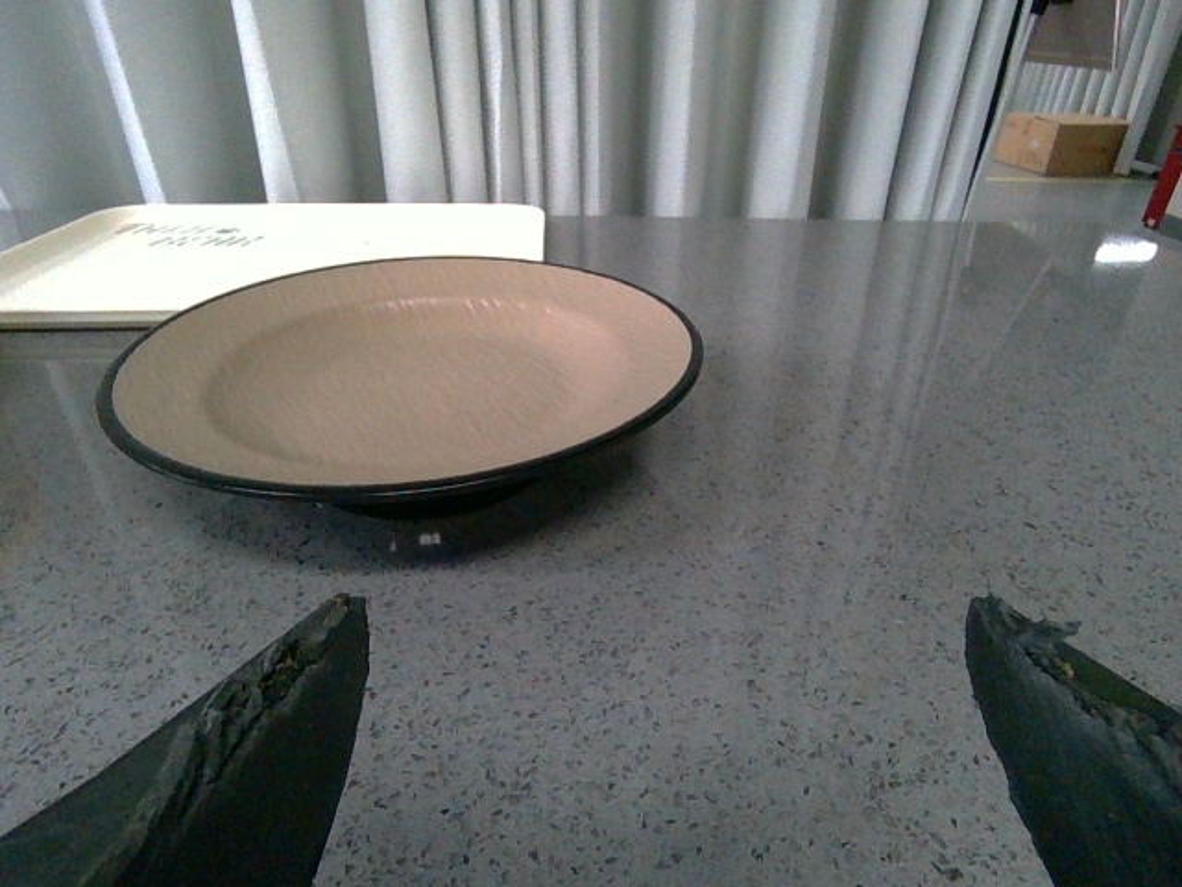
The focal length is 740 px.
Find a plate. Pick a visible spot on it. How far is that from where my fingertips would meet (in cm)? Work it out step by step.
Where the fingertips would meet: pixel (648, 617), depth: about 10.0 cm
Plate: pixel (399, 370), depth: about 33.0 cm
Forward = object depth - fingertip depth = 33.0 - 10.0 = 23.0 cm
Right of the fingertips: about -9.4 cm
Down from the fingertips: about -5.9 cm
Distance = sqrt(forward^2 + right^2 + down^2) = sqrt(23.0^2 + (-9.4)^2 + (-5.9)^2) = 25.5 cm
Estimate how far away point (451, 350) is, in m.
0.344
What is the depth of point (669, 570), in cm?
24.5
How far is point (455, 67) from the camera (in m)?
0.621
